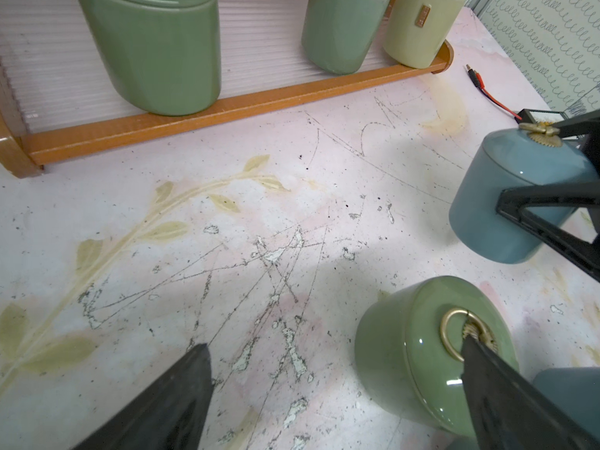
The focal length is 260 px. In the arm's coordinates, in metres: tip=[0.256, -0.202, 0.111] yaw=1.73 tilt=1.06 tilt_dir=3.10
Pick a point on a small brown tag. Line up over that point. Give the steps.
Small brown tag: at (425, 7)
Spot straight below the gripper: (288, 370)
Error right in the image ≈ 0.106 m
Error up in the image ≈ 0.337 m
Image right, in the arm's axes = (cos(yaw), sin(yaw)) = (cos(1.73), sin(1.73)) = (-0.159, 0.987)
Image up, in the arm's axes = (-sin(yaw), cos(yaw)) = (-0.987, -0.159)
Move = error right × image right + error up × image up = 0.106 × (-0.159, 0.987) + 0.337 × (-0.987, -0.159) = (-0.349, 0.051) m
New position = tip + move = (0.256, -0.202) + (-0.349, 0.051) = (-0.093, -0.151) m
Distance to move = √((-0.349)² + 0.051²) = 0.353 m
Lined up before moving (within 0.02 m)? 0.353 ≥ 0.02, so no
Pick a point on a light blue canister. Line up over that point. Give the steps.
Light blue canister: at (513, 163)
Spot straight below the gripper: (288, 370)
Error right in the image ≈ 0.117 m
Error up in the image ≈ 0.109 m
Image right, in the arm's axes = (cos(yaw), sin(yaw)) = (cos(1.73), sin(1.73)) = (-0.159, 0.987)
Image up, in the arm's axes = (-sin(yaw), cos(yaw)) = (-0.987, -0.159)
Move = error right × image right + error up × image up = 0.117 × (-0.159, 0.987) + 0.109 × (-0.987, -0.159) = (-0.126, 0.098) m
New position = tip + move = (0.256, -0.202) + (-0.126, 0.098) = (0.130, -0.104) m
Distance to move = √((-0.126)² + 0.098²) = 0.160 m
Lined up before moving (within 0.02 m)? 0.160 ≥ 0.02, so no
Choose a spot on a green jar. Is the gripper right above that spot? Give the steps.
Green jar: at (154, 25)
Spot straight below the gripper: (288, 370)
Error right in the image ≈ -0.110 m
Error up in the image ≈ 0.153 m
Image right, in the arm's axes = (cos(yaw), sin(yaw)) = (cos(1.73), sin(1.73)) = (-0.159, 0.987)
Image up, in the arm's axes = (-sin(yaw), cos(yaw)) = (-0.987, -0.159)
Move = error right × image right + error up × image up = -0.110 × (-0.159, 0.987) + 0.153 × (-0.987, -0.159) = (-0.134, -0.133) m
New position = tip + move = (0.256, -0.202) + (-0.134, -0.133) = (0.122, -0.335) m
Distance to move = √((-0.134)² + (-0.133)²) = 0.189 m
Lined up (within 0.02 m)? 0.189 ≥ 0.02, so no
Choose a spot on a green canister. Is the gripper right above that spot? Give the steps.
Green canister: at (345, 11)
Spot straight below the gripper: (288, 370)
Error right in the image ≈ 0.010 m
Error up in the image ≈ 0.276 m
Image right, in the arm's axes = (cos(yaw), sin(yaw)) = (cos(1.73), sin(1.73)) = (-0.159, 0.987)
Image up, in the arm's axes = (-sin(yaw), cos(yaw)) = (-0.987, -0.159)
Move = error right × image right + error up × image up = 0.010 × (-0.159, 0.987) + 0.276 × (-0.987, -0.159) = (-0.274, -0.034) m
New position = tip + move = (0.256, -0.202) + (-0.274, -0.034) = (-0.018, -0.236) m
Distance to move = √((-0.274)² + (-0.034)²) = 0.276 m
Lined up (within 0.02 m)? 0.276 ≥ 0.02, so no
